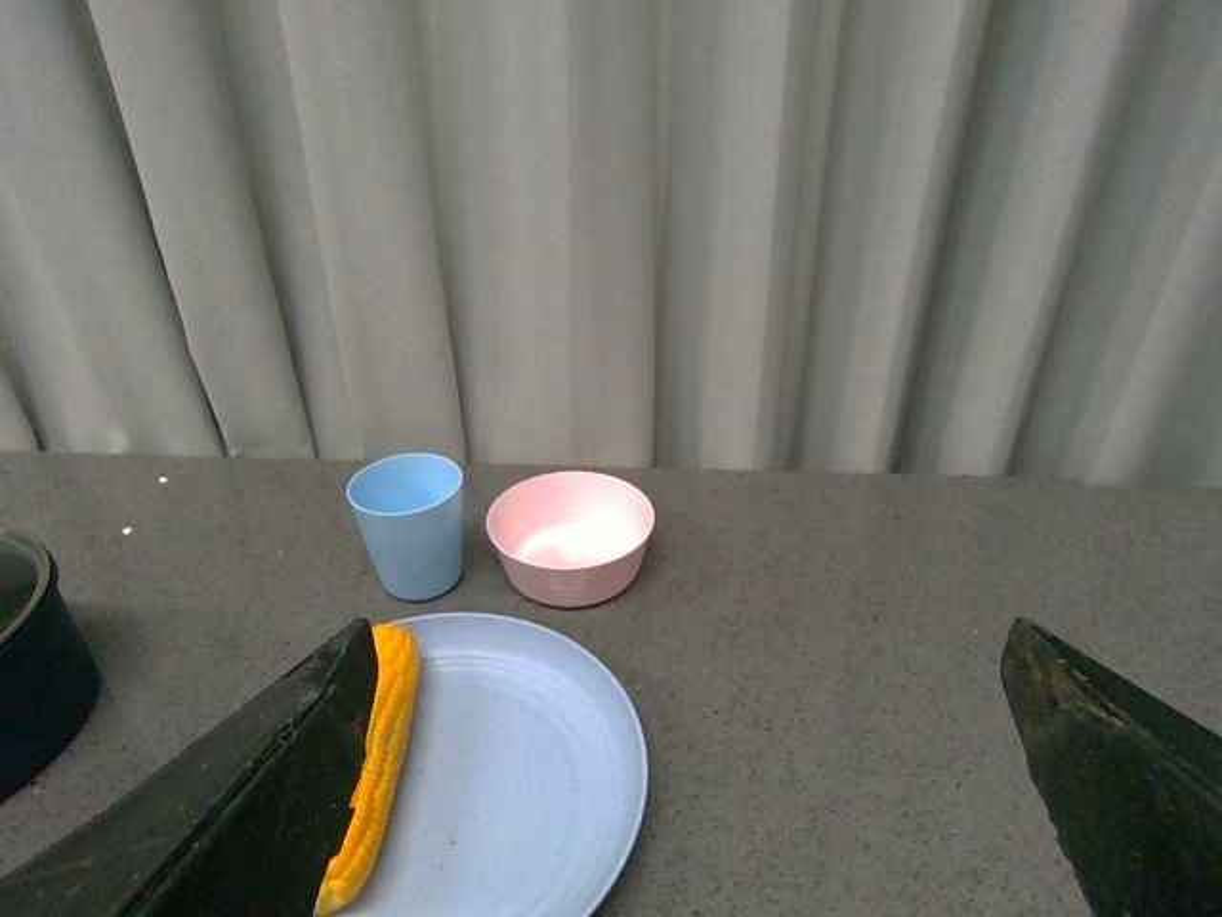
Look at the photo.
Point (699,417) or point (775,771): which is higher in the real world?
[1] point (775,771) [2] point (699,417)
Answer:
[2]
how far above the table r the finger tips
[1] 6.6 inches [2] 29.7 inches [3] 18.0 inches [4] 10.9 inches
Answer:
[4]
